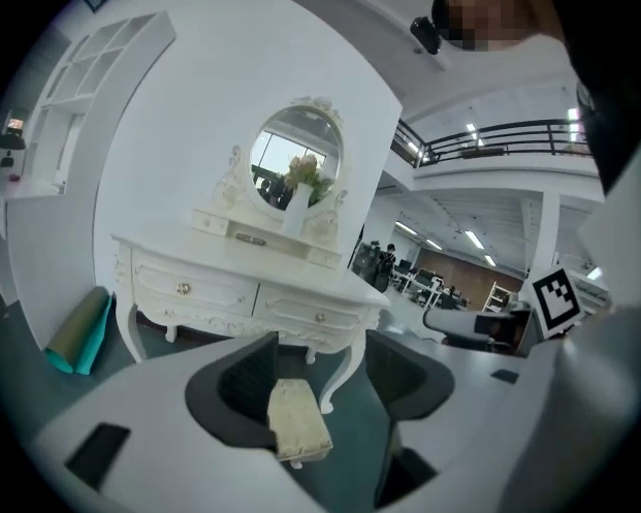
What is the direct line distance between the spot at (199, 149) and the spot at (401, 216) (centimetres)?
Approx. 444 centimetres
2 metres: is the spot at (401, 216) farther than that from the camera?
Yes
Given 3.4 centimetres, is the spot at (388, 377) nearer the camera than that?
No
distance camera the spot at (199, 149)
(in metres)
Approx. 0.53 metres
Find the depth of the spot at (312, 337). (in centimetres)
Approx. 48 centimetres
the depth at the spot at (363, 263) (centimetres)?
Approx. 385 centimetres
